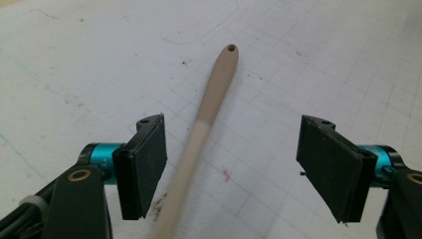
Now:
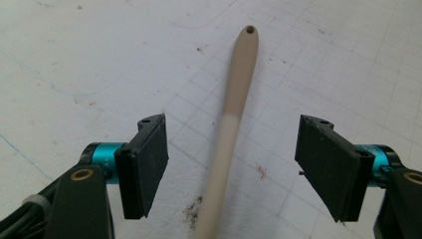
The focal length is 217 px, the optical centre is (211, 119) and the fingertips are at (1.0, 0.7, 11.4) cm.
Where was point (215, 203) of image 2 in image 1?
[180, 200]
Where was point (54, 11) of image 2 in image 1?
[58, 22]
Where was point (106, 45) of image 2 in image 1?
[101, 54]
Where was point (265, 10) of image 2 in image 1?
[249, 31]
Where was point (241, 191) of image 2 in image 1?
[205, 191]
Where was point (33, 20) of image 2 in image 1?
[38, 29]
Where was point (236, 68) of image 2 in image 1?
[214, 81]
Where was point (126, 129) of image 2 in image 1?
[109, 129]
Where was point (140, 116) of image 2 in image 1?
[123, 118]
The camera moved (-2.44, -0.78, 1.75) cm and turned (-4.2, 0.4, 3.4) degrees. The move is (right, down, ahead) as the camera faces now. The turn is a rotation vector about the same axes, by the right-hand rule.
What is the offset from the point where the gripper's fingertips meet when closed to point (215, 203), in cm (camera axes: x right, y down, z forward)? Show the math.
Match in image 1: (180, 200)
Lens distortion: small
Without the rotation = (180, 200) rotated by (4.2, -0.4, -3.4) degrees = (184, 184)
Shift in x = 184 - 215 = -31 px
Pixels from centre = 184 - 211 = -27 px
Depth = (focal length × move right - pixels from centre × move ahead) / shift = (217 × (-2.44) - (-27) × 1.75) / (-31) = (-529.48 - (-47.25)) / (-31) = -482.23 / (-31) = 15.6 cm
Right of the camera = (x - centre x) × depth / focal length = (215 - 211) × 15.6 / 217 = 0.3 cm
Down from the camera = (y - centre y) × depth / focal length = (203 - 119) × 15.6 / 217 = 6.0 cm
Offset = (right, down, depth) - fingertips = (0.3, 6.0, 15.6) - (1.0, 0.7, 11.4) = (-0.7, 5.3, 4.2) cm
Between the fingers? no
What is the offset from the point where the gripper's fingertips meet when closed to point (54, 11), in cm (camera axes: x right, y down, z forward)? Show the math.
Match in image 1: (58, 22)
Lens distortion: small
Without the rotation = (58, 22) rotated by (4.2, -0.4, -3.4) degrees = (44, 12)
Shift in x = 44 - 54 = -10 px
Pixels from centre = 44 - 211 = -167 px
Depth = (focal length × move right - pixels from centre × move ahead) / shift = (217 × (-2.44) - (-167) × 1.75) / (-10) = (-529.48 - (-292.25)) / (-10) = -237.23 / (-10) = 23.7 cm
Right of the camera ≈ -17.4 cm
Down from the camera ≈ -12.0 cm
Offset = (right, down, depth) - fingertips = (-17.4, -12.0, 23.7) - (1.0, 0.7, 11.4) = (-18.4, -12.7, 12.3) cm
Between the fingers? no
